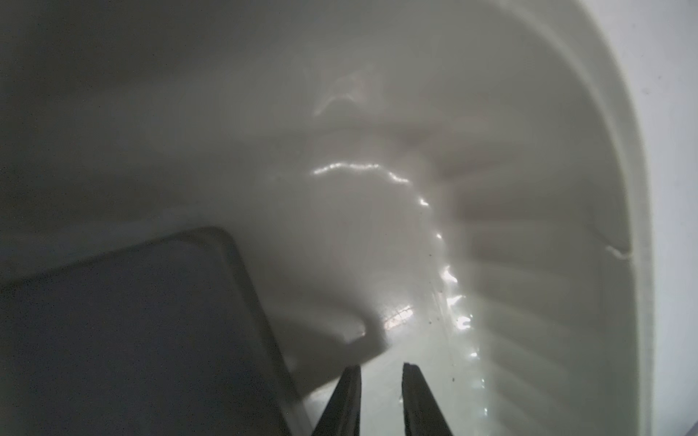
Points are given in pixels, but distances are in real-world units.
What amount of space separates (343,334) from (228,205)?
0.068m

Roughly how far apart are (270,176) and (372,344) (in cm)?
8.1

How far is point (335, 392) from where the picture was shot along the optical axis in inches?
2.94

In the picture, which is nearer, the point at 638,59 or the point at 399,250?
the point at 399,250

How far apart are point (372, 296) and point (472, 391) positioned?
8.1 centimetres

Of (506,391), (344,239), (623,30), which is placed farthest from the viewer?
(623,30)

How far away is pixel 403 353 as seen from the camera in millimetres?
118

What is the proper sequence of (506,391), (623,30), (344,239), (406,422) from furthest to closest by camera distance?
(623,30)
(506,391)
(344,239)
(406,422)

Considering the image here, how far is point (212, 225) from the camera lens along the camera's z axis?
92mm

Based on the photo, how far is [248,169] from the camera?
89mm

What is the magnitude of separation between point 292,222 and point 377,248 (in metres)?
0.037

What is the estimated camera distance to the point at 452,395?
0.130 metres

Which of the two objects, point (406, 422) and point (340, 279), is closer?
point (406, 422)

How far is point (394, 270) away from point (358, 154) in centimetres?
5.0

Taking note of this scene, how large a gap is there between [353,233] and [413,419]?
0.195 ft

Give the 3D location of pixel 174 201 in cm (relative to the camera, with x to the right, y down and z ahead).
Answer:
(-6.4, -0.7, 8.5)

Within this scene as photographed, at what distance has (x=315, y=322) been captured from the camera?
0.342ft

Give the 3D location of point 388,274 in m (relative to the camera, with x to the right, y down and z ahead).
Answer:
(0.014, 0.021, 0.109)

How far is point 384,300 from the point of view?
0.362 ft

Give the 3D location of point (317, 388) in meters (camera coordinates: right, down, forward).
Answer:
(-0.017, 0.066, 0.105)

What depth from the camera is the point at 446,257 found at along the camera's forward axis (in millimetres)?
116

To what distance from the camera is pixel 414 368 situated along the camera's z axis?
0.087 m

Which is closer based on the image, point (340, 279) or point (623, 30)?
point (340, 279)
